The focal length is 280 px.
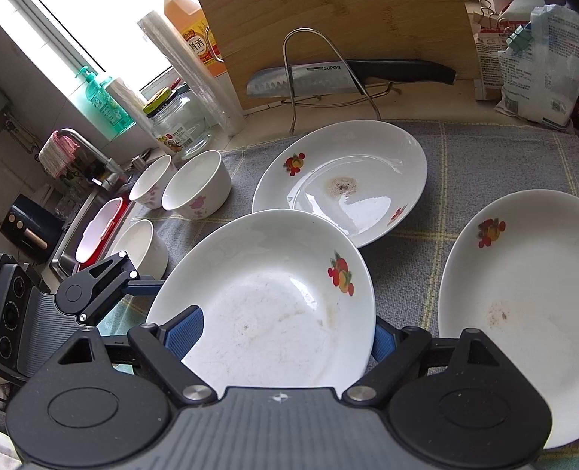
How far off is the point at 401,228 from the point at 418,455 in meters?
0.220

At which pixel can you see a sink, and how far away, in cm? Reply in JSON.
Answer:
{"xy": [70, 245], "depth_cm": 86.3}

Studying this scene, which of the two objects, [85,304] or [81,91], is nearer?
[85,304]

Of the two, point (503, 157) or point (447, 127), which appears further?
point (447, 127)

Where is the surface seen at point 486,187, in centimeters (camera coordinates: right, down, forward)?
(18.6, -4.7, 21.3)

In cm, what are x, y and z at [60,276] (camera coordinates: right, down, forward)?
(-74.2, 12.5, 67.0)

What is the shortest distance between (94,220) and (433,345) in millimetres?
868

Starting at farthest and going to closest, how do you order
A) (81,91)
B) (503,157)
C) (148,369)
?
1. (81,91)
2. (503,157)
3. (148,369)

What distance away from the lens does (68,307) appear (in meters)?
0.181

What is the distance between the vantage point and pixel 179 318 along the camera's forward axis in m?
0.114

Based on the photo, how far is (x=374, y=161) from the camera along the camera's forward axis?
28.7 cm

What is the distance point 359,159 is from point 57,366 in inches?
12.27

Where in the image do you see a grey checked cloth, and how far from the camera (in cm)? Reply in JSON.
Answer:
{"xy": [477, 159], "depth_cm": 23.3}

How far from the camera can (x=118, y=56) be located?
0.653 metres

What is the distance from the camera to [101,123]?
2.453 feet

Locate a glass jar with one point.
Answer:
[177,122]

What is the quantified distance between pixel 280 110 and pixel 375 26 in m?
0.264

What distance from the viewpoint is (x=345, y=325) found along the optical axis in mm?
135

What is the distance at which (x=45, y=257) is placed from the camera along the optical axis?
0.872 m

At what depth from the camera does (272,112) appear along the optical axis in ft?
1.630

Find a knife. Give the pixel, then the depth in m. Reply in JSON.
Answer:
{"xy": [327, 79], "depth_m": 0.318}
